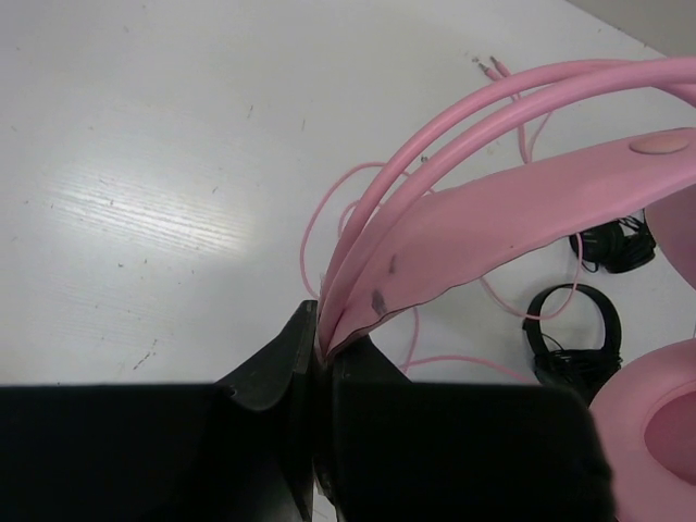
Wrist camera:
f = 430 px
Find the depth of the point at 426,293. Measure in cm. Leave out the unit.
9.4
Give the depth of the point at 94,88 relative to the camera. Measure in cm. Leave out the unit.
45.3
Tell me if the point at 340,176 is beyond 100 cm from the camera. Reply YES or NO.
NO.
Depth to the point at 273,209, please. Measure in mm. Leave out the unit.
512
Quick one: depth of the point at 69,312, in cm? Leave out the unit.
45.1
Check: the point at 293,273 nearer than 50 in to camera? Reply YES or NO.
YES.
